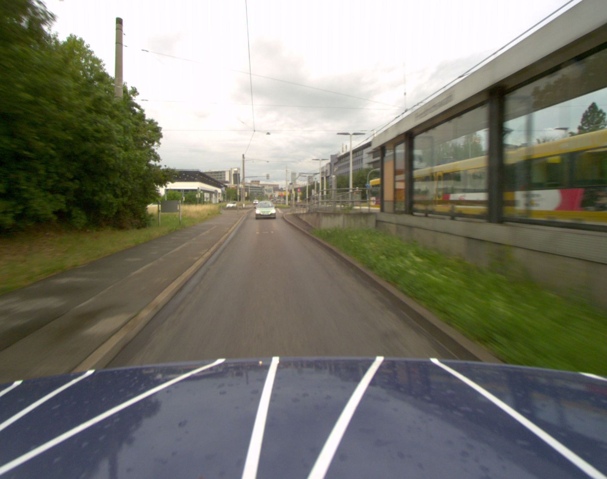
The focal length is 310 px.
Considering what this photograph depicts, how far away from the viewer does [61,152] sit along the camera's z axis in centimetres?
709

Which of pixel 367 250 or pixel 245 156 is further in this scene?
pixel 245 156

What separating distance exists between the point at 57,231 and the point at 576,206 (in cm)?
1644

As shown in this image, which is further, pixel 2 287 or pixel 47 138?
pixel 47 138

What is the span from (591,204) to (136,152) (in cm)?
1537

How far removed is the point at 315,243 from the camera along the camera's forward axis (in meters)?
11.1

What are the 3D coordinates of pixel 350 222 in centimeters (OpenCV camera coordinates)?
(164, -69, 1153)

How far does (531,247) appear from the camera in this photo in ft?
15.1

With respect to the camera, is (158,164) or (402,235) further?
(158,164)

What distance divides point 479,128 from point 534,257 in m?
4.28

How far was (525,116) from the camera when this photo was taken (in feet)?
21.6

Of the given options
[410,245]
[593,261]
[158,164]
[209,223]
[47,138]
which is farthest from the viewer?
[209,223]

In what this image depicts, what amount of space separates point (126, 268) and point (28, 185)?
9.16 feet

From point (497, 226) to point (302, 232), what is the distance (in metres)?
9.41

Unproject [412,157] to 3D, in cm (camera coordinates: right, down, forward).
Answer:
(299, -232, 870)

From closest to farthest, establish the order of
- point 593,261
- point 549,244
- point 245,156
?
1. point 593,261
2. point 549,244
3. point 245,156

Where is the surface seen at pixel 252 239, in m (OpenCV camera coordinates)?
(-2.24, -0.03, 13.05)

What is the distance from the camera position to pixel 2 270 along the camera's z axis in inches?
230

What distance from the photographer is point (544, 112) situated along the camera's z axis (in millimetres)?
6156

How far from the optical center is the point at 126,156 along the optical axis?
9.85 m

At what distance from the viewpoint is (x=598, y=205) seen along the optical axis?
980 cm

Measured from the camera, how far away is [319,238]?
37.6 ft

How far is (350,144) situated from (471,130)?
27.3 ft
